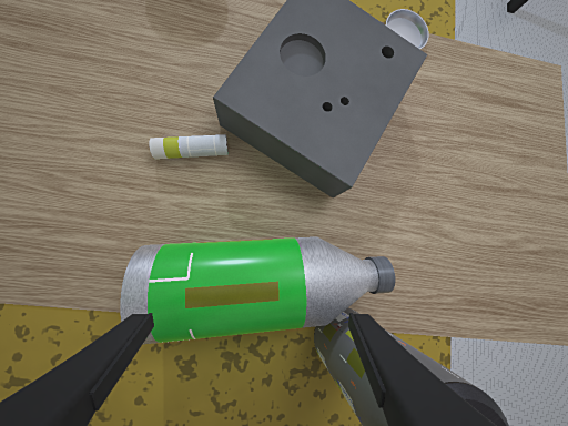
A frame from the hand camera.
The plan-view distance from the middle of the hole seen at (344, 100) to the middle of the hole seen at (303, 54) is 0.053 metres.
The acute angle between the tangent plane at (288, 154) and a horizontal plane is 90 degrees.
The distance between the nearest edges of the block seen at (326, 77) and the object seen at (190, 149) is 0.008 metres.
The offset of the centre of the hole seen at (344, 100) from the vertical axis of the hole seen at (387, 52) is 0.067 metres.
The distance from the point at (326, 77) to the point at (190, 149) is 0.134 metres.
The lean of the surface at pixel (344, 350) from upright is 0 degrees.
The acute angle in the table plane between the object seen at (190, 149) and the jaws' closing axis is 7 degrees.
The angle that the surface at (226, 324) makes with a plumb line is 53 degrees.
